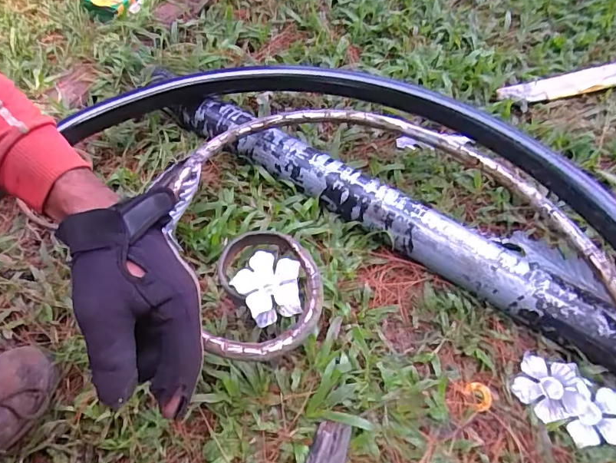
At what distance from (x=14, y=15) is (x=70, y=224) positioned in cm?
100.7

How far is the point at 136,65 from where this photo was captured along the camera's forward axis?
842 mm

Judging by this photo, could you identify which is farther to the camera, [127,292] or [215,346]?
[215,346]

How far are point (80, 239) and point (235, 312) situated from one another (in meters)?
0.329

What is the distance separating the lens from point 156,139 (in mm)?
769

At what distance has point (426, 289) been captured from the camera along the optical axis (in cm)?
66.1

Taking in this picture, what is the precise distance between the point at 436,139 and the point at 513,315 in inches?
10.37

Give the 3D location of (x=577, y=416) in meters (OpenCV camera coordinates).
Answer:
(0.307, 0.213, 0.585)

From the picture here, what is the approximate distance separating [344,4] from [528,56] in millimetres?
399

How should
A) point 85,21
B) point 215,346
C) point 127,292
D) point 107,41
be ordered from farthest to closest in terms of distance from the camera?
point 85,21, point 107,41, point 215,346, point 127,292

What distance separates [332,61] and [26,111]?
0.689m

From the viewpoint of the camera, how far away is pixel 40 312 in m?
0.599

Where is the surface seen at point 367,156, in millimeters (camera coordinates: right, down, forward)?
(96, -131, 769)

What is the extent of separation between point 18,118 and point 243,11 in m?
0.791

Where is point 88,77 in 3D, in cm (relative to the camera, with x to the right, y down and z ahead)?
(-45.9, -32.1, 84.1)

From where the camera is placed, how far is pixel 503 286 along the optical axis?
62.1 cm

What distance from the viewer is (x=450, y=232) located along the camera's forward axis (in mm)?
646

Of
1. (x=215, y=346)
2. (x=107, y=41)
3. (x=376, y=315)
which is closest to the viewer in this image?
(x=215, y=346)

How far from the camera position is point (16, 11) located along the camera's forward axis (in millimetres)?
1000

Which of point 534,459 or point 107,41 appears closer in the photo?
point 534,459

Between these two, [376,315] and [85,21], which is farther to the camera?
[85,21]

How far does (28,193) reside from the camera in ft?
1.054

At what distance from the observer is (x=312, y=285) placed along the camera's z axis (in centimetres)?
53.5
